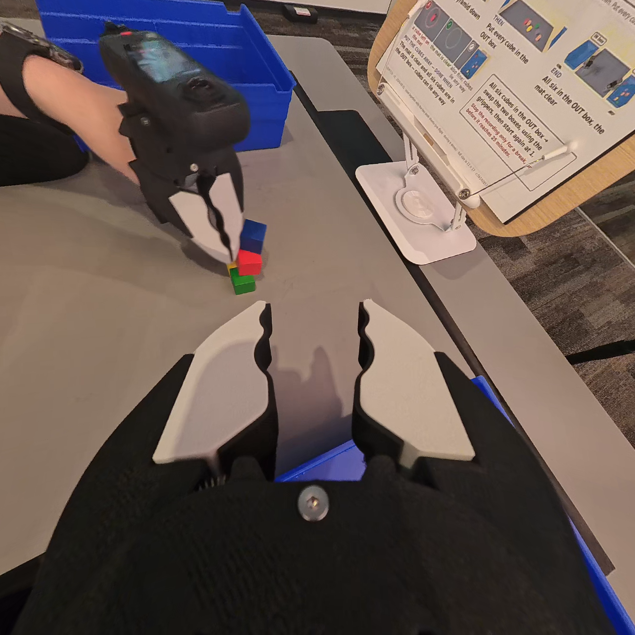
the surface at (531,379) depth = 39.5 cm
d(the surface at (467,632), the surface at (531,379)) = 46.7 cm
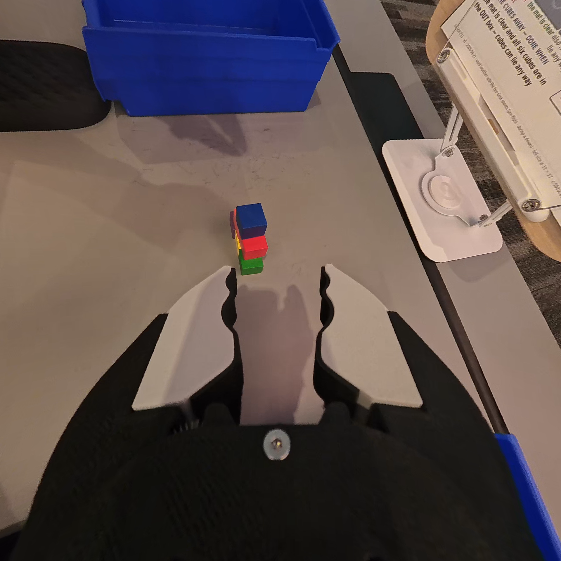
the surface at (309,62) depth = 30.9 cm
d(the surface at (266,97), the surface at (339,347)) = 39.6 cm
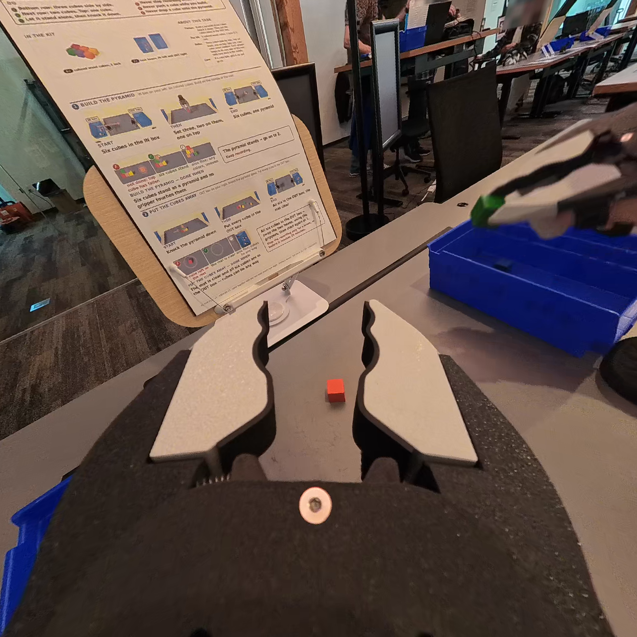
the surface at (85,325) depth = 205.0 cm
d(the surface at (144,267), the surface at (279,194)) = 22.9 cm
